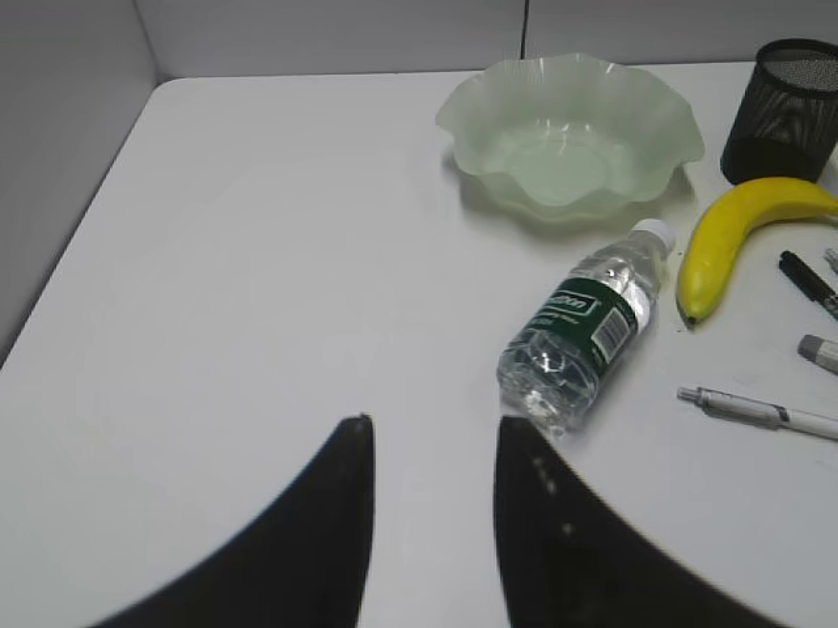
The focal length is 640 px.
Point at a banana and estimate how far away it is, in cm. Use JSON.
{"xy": [754, 203], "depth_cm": 49.6}
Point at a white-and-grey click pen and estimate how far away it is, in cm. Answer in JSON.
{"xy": [716, 404], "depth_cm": 40.0}
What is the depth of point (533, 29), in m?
0.67
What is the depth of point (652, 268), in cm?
43.0
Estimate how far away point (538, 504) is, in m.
0.09
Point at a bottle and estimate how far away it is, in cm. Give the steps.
Location: (554, 365)
Opposite edges: (554, 292), (630, 343)
Size in the image = sqrt((630 - 554)**2 + (343 - 292)**2) = 92 px
True size ~ 5.5 cm
Depth = focal length * true size / size in the image = 640 * 5.5 / 92 = 38.3 cm
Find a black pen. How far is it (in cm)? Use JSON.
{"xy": [804, 278], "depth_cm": 46.5}
